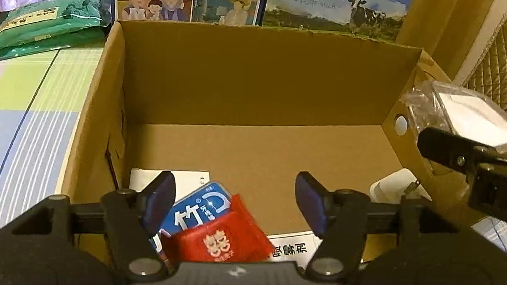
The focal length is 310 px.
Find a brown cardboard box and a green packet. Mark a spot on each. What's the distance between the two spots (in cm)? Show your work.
Brown cardboard box: pixel (254, 107), depth ~ 34.1 cm
Green packet: pixel (43, 20), depth ~ 38.6 cm
Gap in the image plane ~ 33.1 cm
Depth gap = 38.6 - 34.1 = 4.5 cm
Straight-line distance = sqrt(gap in the image plane**2 + depth gap**2) = sqrt(33.1**2 + 4.5**2) = 33.4 cm
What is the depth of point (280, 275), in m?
0.058
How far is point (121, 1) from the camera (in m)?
0.403
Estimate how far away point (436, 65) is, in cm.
29.6
